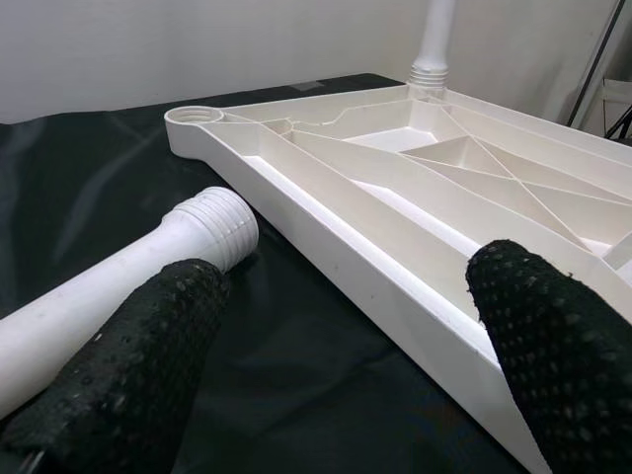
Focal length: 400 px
The 3D distance between the spot at (86,355) and the spot at (524,324) comes to 7.7 cm.
The segment joining the spot at (299,258) and the spot at (113,275) has a length of 11.7 cm.
The estimated distance from the spot at (321,273) to the spot at (427,366) is 9.6 cm.
